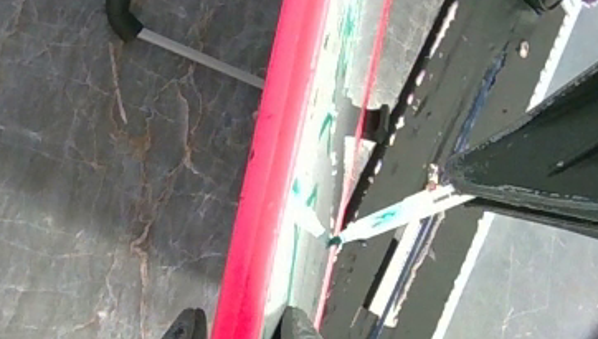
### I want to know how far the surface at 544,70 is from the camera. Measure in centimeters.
56.2

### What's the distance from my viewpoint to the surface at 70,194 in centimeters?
30.1

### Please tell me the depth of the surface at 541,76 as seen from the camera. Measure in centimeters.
56.1

